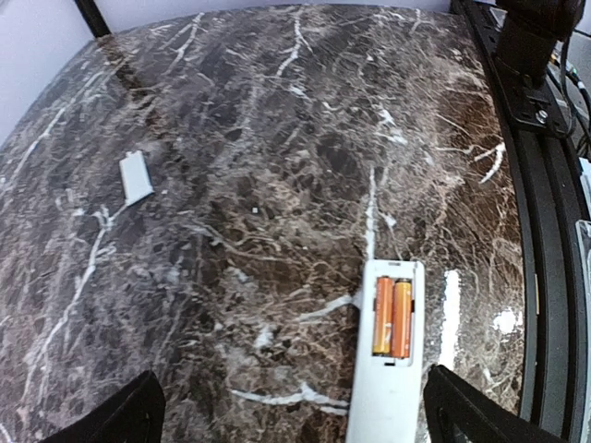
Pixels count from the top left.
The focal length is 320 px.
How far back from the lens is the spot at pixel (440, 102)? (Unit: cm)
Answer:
25.9 centimetres
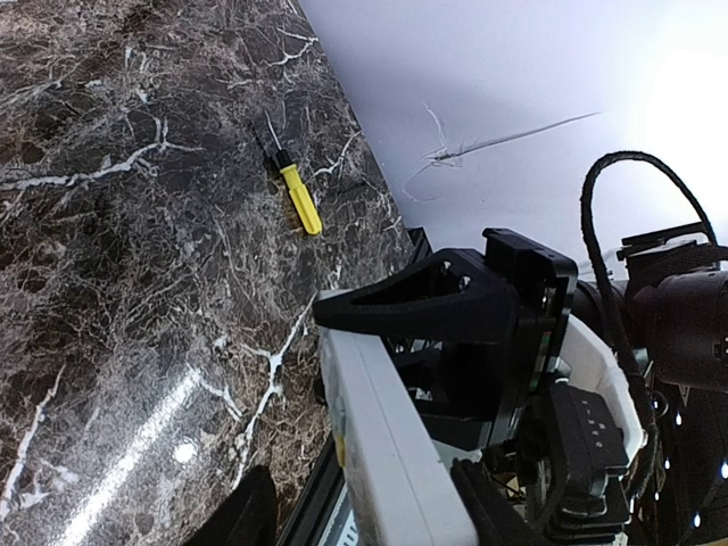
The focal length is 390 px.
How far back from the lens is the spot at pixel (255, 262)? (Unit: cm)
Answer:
36.0 centimetres
